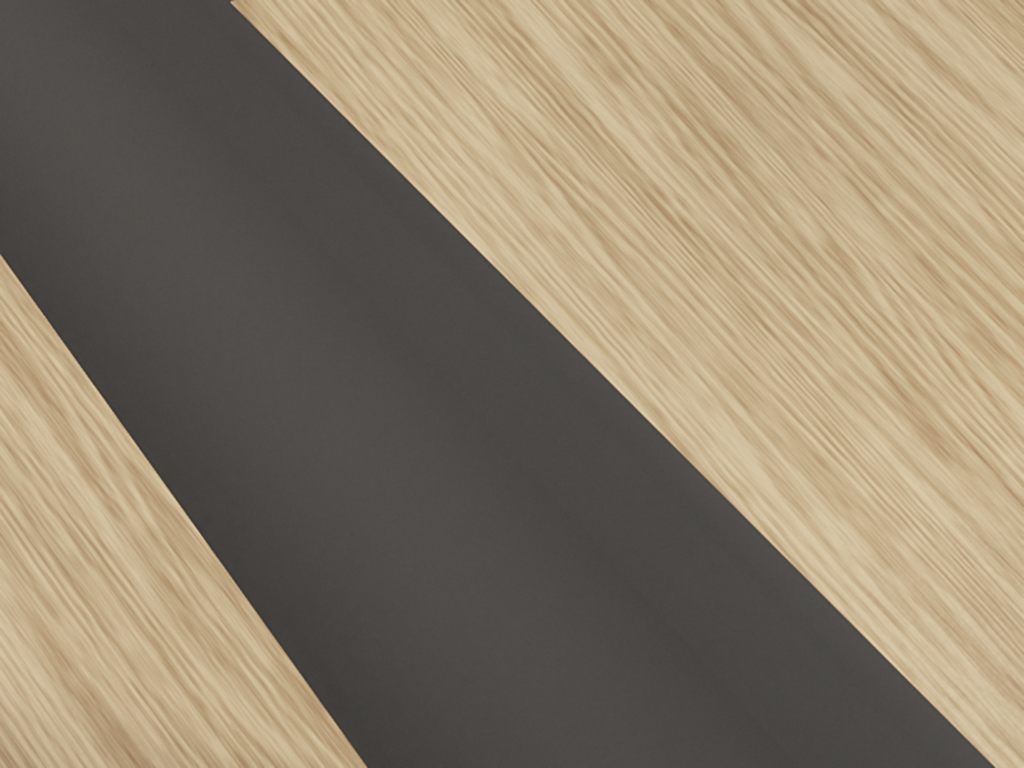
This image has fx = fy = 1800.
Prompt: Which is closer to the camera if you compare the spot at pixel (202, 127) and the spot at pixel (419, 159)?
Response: The spot at pixel (202, 127).

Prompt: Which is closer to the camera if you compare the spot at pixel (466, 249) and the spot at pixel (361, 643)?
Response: The spot at pixel (361, 643).

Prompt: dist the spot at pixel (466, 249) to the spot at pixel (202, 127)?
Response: 1.5 inches.

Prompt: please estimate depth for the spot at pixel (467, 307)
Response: 8.3 inches.

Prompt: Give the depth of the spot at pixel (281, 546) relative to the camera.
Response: 8.0 inches.

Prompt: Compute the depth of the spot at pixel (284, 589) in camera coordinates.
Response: 8.0 inches.

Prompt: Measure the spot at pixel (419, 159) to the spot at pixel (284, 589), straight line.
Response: 15.5 inches.

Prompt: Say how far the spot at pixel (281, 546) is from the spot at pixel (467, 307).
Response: 1.4 inches.

